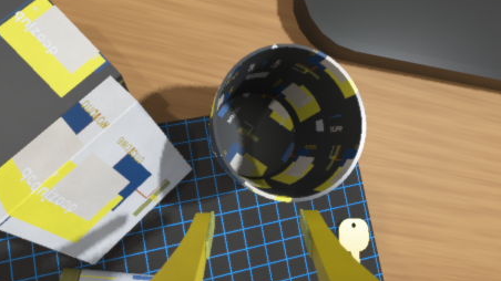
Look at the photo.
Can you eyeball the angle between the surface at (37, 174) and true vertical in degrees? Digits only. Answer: 56
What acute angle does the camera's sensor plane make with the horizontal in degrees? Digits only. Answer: 13
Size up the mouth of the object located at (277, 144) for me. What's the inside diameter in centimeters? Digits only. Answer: 7.4
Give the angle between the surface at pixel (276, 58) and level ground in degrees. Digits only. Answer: 87
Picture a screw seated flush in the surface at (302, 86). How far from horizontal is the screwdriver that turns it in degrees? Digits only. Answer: 6
